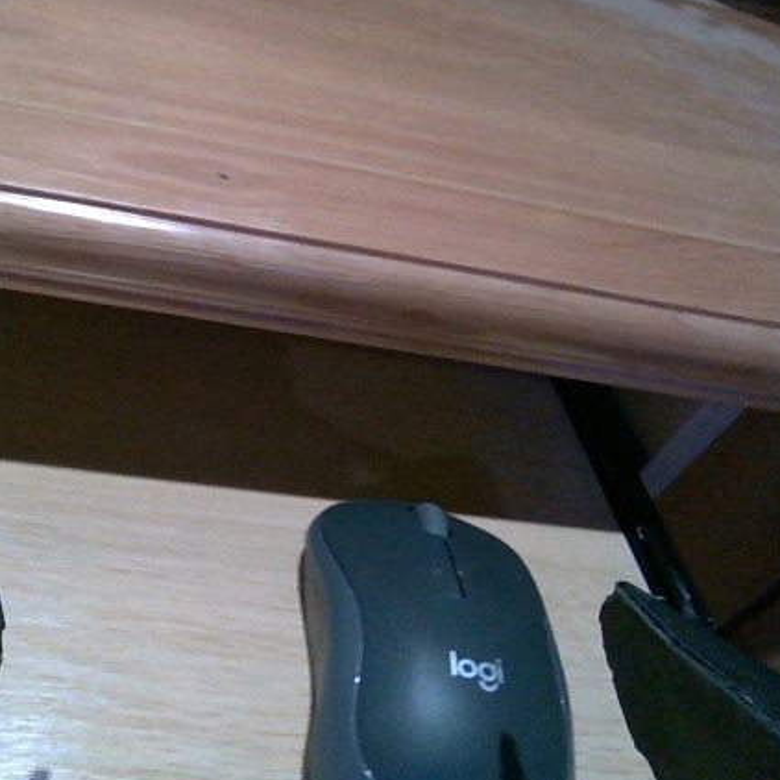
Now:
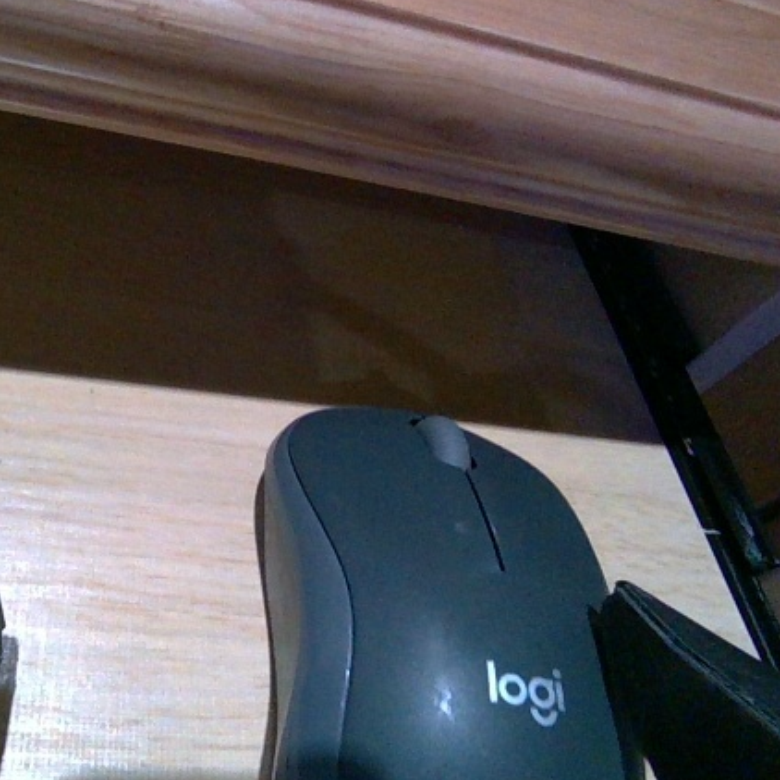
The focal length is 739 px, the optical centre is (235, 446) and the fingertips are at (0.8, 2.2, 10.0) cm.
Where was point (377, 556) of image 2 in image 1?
[380, 589]
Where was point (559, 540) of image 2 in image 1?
[511, 582]
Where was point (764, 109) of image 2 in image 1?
[621, 297]
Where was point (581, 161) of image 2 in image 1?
[505, 331]
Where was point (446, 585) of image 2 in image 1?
[425, 606]
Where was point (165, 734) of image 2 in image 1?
[236, 723]
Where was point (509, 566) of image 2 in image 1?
[469, 595]
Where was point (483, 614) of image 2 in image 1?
[449, 623]
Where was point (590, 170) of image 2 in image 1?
[512, 337]
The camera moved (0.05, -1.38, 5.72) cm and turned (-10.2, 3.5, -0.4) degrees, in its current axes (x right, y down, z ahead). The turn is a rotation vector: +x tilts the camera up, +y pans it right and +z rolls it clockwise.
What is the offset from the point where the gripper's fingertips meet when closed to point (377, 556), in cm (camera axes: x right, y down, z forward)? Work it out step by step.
Match in image 1: (380, 589)
Lens distortion: small
With the camera's turn undone = (380, 589) rotated by (10.2, -3.5, 0.4) degrees = (331, 456)
Disparity in y = 456 − 556 = -100 px
Pixels from centre = 456 − 446 = 10 px
Depth = (focal length × move down − pixels from centre × move ahead) ÷ disparity = (739 × (-1.38) − 10 × 5.72) ÷ (-100) = (-1019.82 − 57.2) ÷ (-100) = -1077.02 ÷ (-100) = 10.8 cm
Right of the camera = (x − centre x) × depth ÷ focal length = (377 − 235) × 10.8 ÷ 739 = 2.1 cm
Down from the camera = (y − centre y) × depth ÷ focal length = (556 − 446) × 10.8 ÷ 739 = 1.6 cm
Offset = (right, down, depth) − fingertips = (2.1, 1.6, 10.8) − (0.8, 2.2, 10.0) = (1.3, -0.6, 0.8) cm
Between the fingers? maybe
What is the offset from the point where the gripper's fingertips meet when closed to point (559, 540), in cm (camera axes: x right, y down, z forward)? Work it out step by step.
Match in image 1: (511, 582)
Lens distortion: small
With the camera's turn undone = (511, 582) rotated by (10.2, -3.5, 0.4) degrees = (456, 449)
Disparity in x = 456 − 559 = -103 px
Pixels from centre = 456 − 235 = 221 px
Depth = (focal length × move right − pixels from centre × move ahead) ÷ disparity = (739 × 0.05 − 221 × 5.72) ÷ (-103) = (36.95 − 1264.12) ÷ (-103) = -1227.17 ÷ (-103) = 11.9 cm
Right of the camera = (x − centre x) × depth ÷ focal length = (559 − 235) × 11.9 ÷ 739 = 5.2 cm
Down from the camera = (y − centre y) × depth ÷ focal length = (540 − 446) × 11.9 ÷ 739 = 1.5 cm
Offset = (right, down, depth) − fingertips = (5.2, 1.5, 11.9) − (0.8, 2.2, 10.0) = (4.4, -0.7, 1.9) cm
Between the fingers? no
